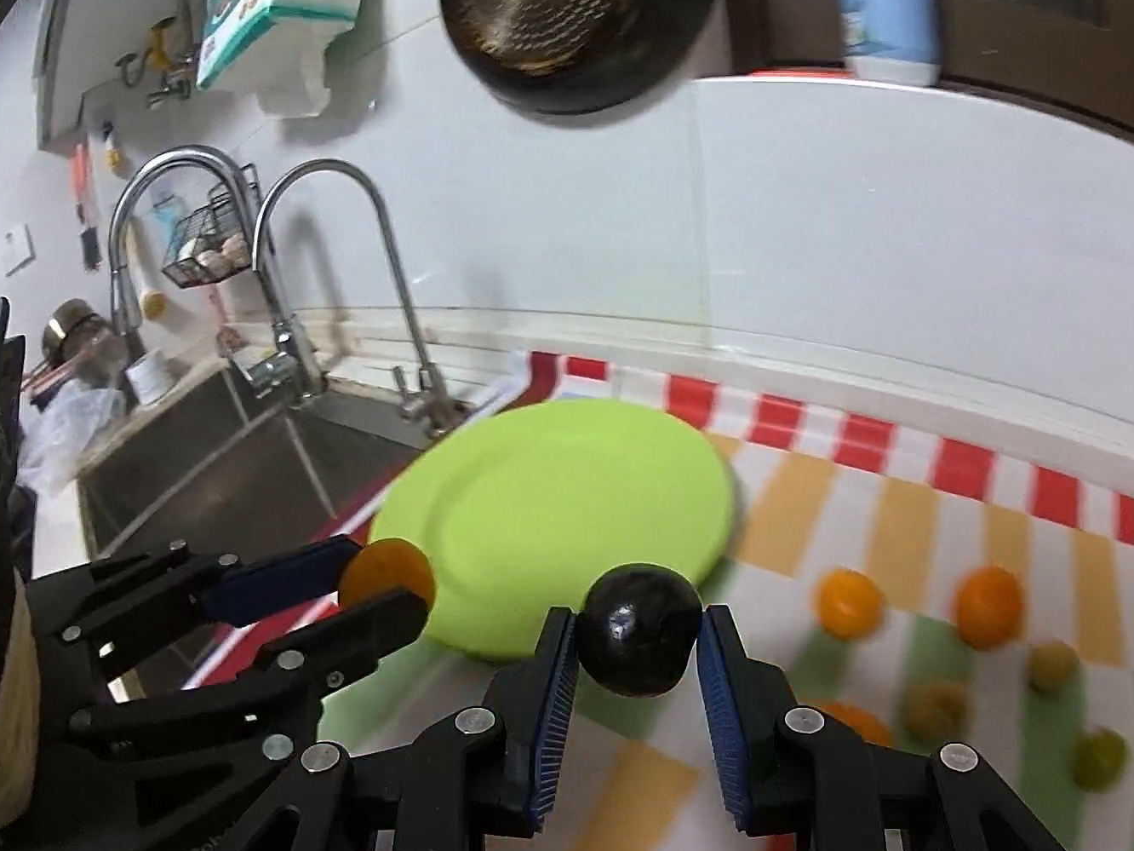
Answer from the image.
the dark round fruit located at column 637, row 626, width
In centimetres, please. 2.5 cm
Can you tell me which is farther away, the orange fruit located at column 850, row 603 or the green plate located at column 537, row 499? the green plate
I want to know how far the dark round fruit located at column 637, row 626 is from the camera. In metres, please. 0.108 m
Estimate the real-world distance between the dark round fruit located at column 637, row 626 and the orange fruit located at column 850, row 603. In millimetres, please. 151 mm
